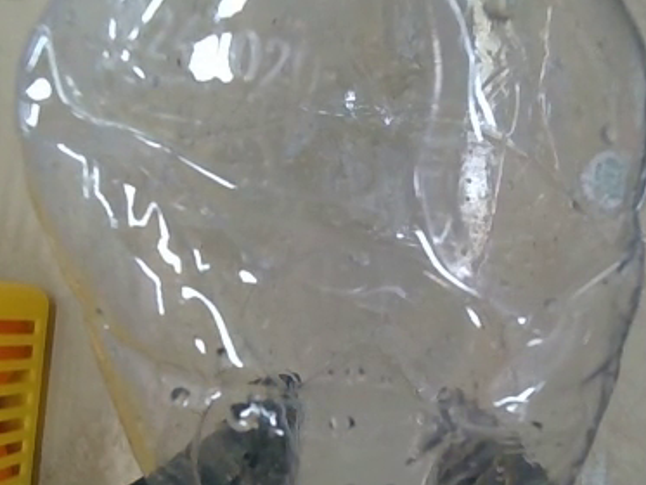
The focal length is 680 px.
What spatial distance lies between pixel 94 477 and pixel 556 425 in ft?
0.912

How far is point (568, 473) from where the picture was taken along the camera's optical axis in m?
0.316

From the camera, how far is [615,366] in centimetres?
31.6

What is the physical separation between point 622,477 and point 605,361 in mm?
57

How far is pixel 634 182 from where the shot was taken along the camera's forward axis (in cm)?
31.6

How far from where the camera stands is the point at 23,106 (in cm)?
45.4

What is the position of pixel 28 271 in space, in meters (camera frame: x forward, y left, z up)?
(0.446, 0.183, -0.019)

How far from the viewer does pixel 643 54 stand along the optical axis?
0.315 m

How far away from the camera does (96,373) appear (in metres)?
0.420

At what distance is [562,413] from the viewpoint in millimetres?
323

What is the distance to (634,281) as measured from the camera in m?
0.314

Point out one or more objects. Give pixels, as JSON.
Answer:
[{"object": "clear bottle", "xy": [343, 215]}]

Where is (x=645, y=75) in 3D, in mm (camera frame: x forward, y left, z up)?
(315, -155, 81)
